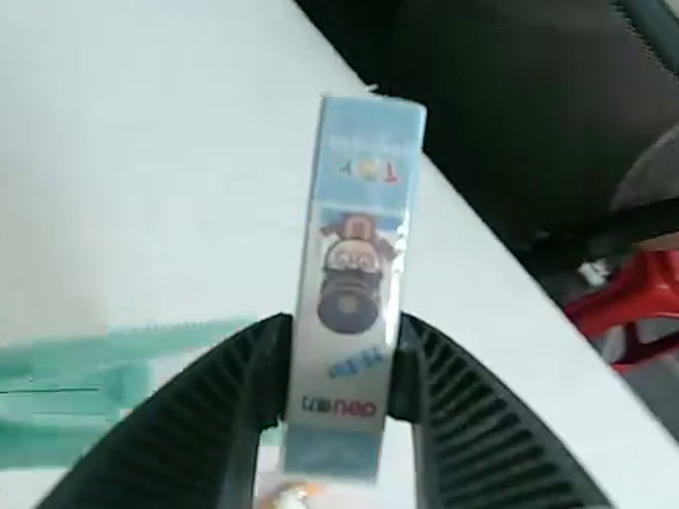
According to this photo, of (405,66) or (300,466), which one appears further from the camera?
(405,66)

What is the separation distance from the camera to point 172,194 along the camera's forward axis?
41.7cm

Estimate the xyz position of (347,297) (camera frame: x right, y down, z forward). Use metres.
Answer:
(0.001, 0.008, 0.124)

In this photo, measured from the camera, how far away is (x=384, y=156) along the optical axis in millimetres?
120

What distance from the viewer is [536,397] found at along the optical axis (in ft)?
1.647

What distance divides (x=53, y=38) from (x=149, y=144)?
8.1 cm

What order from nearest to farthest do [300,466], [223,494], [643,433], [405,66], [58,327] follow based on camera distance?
[223,494], [300,466], [58,327], [643,433], [405,66]

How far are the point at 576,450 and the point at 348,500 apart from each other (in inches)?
7.63

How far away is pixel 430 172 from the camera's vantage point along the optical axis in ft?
1.758

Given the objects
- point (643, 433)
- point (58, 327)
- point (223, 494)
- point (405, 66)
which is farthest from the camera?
point (405, 66)

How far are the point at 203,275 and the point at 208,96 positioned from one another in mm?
126

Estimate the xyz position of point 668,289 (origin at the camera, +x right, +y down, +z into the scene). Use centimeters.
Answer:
(57.6, 6.2, 121.4)

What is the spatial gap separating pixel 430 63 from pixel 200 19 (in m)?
0.349

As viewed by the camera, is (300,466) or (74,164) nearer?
(300,466)

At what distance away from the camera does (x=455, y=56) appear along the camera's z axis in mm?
736

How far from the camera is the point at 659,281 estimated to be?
3.941 feet

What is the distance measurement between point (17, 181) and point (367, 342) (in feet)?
1.002

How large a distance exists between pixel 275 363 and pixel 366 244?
2.6 cm

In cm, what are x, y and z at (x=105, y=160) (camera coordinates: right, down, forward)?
(-13.2, -5.4, 40.3)

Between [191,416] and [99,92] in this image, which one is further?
[99,92]

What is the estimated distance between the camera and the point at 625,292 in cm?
122.6

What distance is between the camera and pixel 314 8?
30.57 inches

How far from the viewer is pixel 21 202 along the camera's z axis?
0.370 meters
